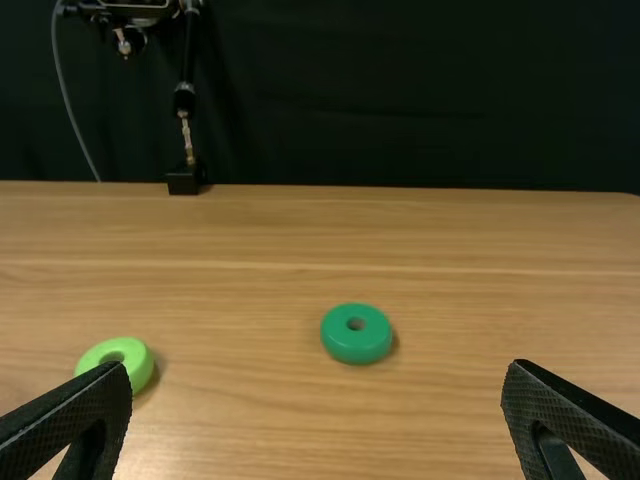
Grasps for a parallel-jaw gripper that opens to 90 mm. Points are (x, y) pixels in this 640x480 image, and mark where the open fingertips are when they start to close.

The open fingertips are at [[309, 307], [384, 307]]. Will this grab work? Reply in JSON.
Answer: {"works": false, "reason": "misses"}

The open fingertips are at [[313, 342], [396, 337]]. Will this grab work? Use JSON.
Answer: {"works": true}

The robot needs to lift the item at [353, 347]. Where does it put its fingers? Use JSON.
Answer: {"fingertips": [[308, 334], [403, 344]]}

